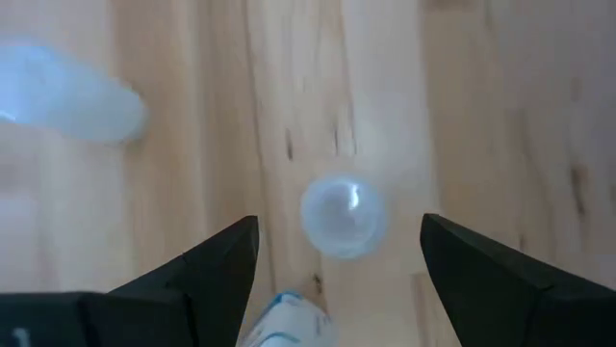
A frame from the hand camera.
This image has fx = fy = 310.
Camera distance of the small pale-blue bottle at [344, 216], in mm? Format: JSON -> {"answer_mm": 173}
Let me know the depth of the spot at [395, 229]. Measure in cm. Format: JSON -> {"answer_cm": 17.4}
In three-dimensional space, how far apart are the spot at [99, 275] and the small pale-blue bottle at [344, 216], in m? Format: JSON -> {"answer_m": 0.138}
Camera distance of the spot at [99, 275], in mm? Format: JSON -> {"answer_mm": 170}
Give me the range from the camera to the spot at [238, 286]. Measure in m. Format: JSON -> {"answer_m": 0.085}
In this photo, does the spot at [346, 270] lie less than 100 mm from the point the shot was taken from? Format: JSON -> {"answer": false}
